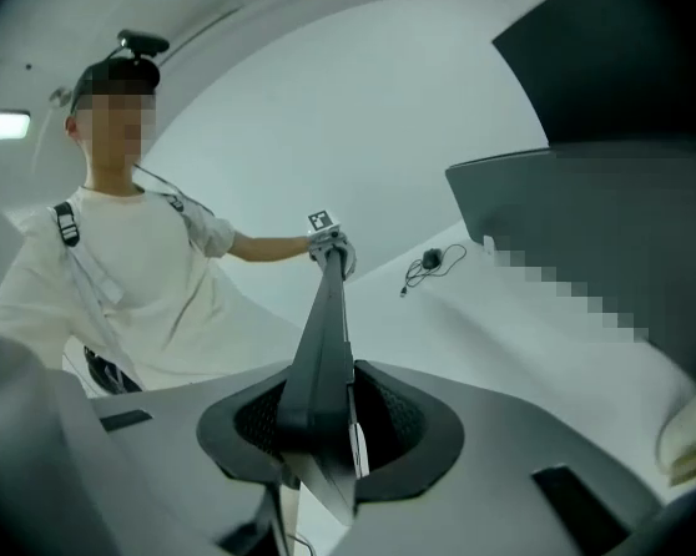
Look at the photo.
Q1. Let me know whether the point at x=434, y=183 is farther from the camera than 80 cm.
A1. Yes

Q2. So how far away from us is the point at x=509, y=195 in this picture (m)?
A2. Approx. 0.292 m

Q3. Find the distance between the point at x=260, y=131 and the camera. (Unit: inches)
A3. Approx. 30.6 in

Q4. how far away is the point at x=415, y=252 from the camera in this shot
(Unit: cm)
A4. Approx. 72.5 cm

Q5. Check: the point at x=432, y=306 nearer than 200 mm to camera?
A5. No

